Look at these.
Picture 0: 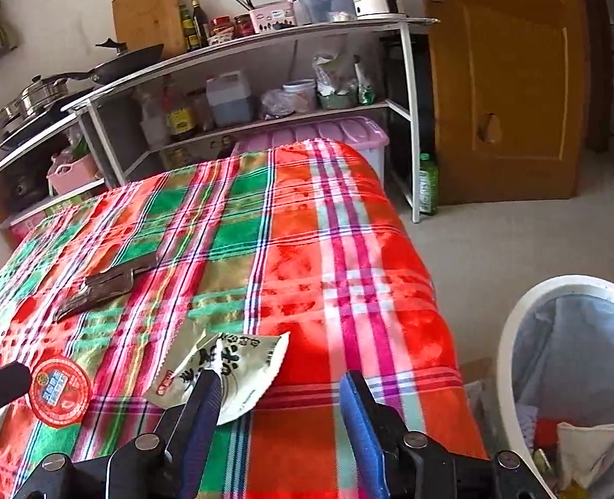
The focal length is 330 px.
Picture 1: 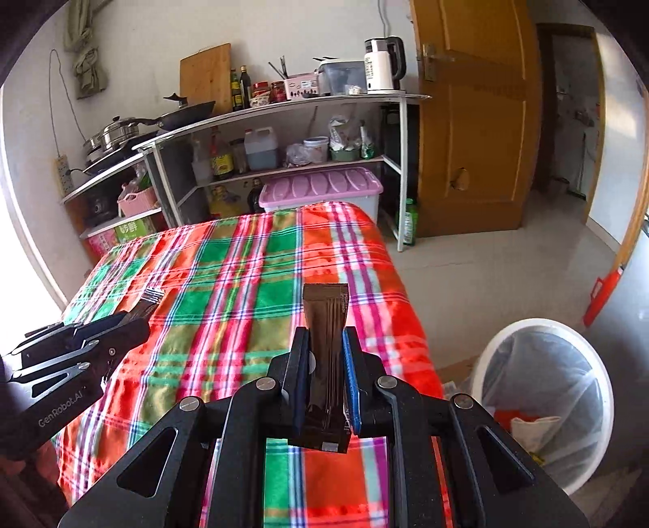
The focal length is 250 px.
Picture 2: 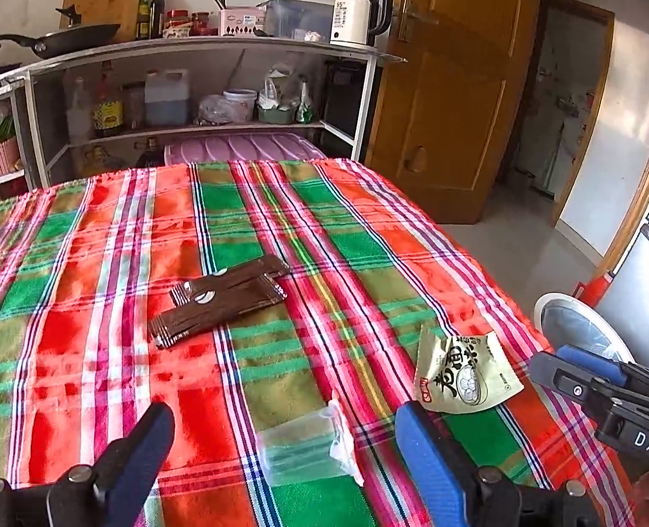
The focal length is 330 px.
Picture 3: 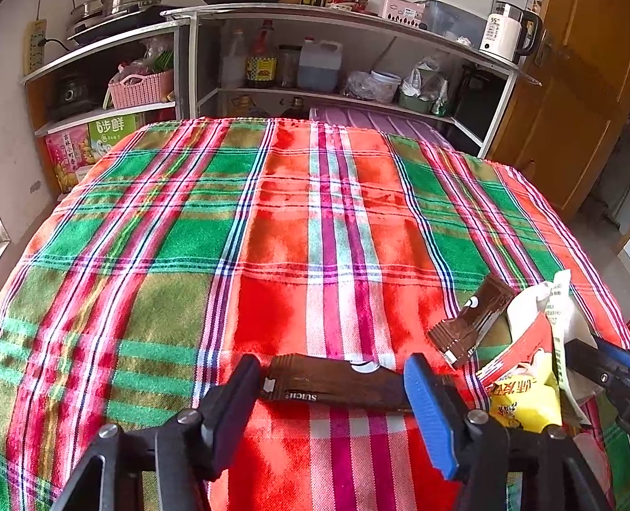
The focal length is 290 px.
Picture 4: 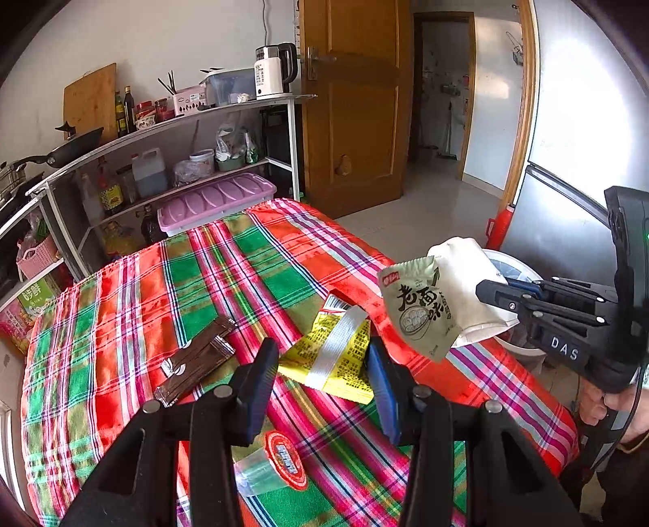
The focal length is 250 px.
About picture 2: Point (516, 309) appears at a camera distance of 27.8 cm.
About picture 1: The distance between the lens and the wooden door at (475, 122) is 84.8 cm.
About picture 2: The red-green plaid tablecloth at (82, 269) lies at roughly 22.0 cm from the camera.
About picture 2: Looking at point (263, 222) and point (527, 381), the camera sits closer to point (527, 381).
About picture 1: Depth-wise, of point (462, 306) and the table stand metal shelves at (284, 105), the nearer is the table stand metal shelves at (284, 105).
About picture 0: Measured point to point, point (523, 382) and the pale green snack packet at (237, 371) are 31.5 cm apart.
